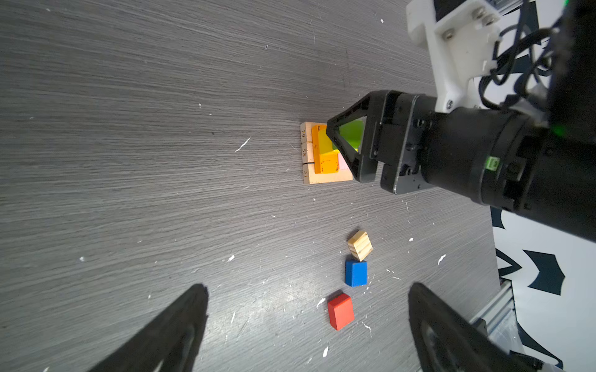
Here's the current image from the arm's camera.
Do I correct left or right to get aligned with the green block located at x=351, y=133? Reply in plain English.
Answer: I'd say right.
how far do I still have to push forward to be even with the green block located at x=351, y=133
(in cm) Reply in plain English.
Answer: Around 14.4 cm forward.
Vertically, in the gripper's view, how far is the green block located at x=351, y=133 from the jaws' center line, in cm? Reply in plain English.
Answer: You need 3.1 cm up.
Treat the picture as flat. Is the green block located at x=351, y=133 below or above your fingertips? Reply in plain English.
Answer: In the picture, the green block located at x=351, y=133 is above the fingertips.
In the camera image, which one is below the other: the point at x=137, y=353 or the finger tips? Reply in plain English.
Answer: In the camera image, the point at x=137, y=353 is below the finger tips.
